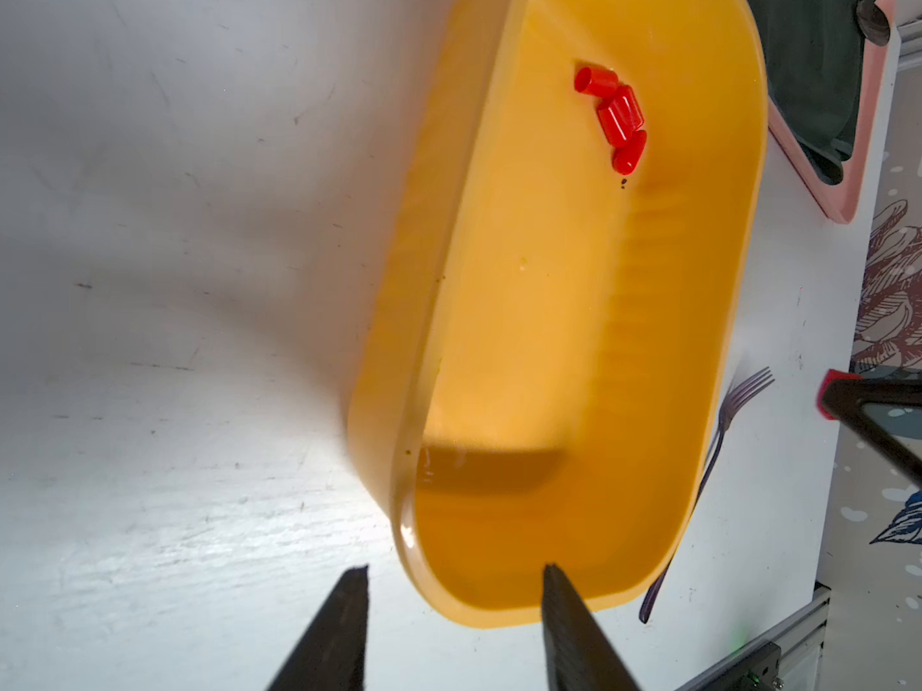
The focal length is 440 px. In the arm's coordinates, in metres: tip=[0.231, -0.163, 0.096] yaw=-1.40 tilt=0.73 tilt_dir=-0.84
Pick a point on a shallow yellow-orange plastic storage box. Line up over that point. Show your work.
Shallow yellow-orange plastic storage box: pixel (536, 394)
Where the gripper would land: (403, 539)
Offset right in the image ≈ 0.109 m
Offset up in the image ≈ 0.012 m
Image right, in the arm's axes = (cos(yaw), sin(yaw)) = (cos(-1.40), sin(-1.40)) = (0.170, -0.985)
Image up, in the arm's axes = (-sin(yaw), cos(yaw)) = (0.985, 0.170)
Move = offset right × image right + offset up × image up = 0.109 × (0.170, -0.985) + 0.012 × (0.985, 0.170) = (0.030, -0.105) m
Goal = tip + move = (0.231, -0.163) + (0.030, -0.105) = (0.261, -0.268) m
Length of the move = √(0.030² + (-0.105)²) = 0.109 m
Lined up before the move (within 0.02 m)? 0.109 ≥ 0.02, so no
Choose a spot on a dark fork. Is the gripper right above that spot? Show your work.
Dark fork: pixel (747, 389)
Where the gripper would land: (403, 539)
Offset right in the image ≈ 0.373 m
Offset up in the image ≈ -0.021 m, ignoring height (the point only appears above the landing spot because of the viewpoint)
Image right, in the arm's axes = (cos(yaw), sin(yaw)) = (cos(-1.40), sin(-1.40)) = (0.170, -0.985)
Image up, in the arm's axes = (-sin(yaw), cos(yaw)) = (0.985, 0.170)
Move = offset right × image right + offset up × image up = 0.373 × (0.170, -0.985) + (-0.021) × (0.985, 0.170) = (0.043, -0.371) m
Goal = tip + move = (0.231, -0.163) + (0.043, -0.371) = (0.274, -0.534) m
Length of the move = √(0.043² + (-0.371)²) = 0.373 m
Lined up (within 0.02 m)? 0.373 ≥ 0.02, so no
